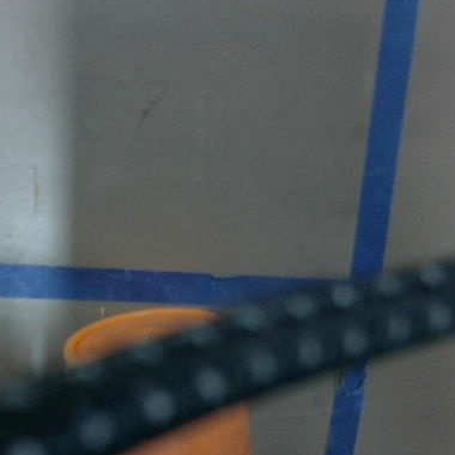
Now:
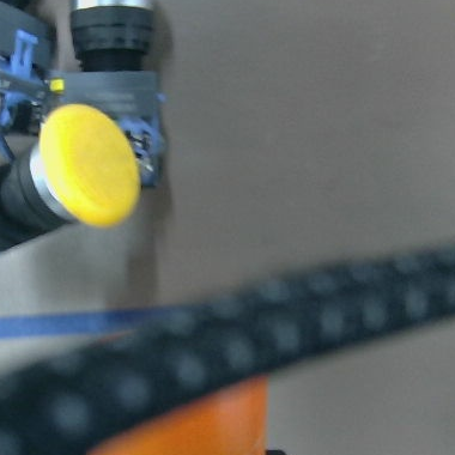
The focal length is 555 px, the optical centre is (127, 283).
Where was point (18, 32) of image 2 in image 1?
out of view
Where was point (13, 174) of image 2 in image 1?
out of view
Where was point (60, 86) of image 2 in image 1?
out of view
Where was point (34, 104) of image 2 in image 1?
out of view
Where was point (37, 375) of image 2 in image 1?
moved
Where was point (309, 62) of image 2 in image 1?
out of view
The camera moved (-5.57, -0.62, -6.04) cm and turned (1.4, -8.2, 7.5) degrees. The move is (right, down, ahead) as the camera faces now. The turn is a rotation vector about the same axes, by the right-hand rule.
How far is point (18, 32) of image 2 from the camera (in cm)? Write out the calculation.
Match in image 1: out of view, so can't triangulate
Depth by eye ≈ 18.5 cm
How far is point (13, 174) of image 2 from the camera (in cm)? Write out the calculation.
Match in image 1: out of view, so can't triangulate
Depth by eye ≈ 17.7 cm
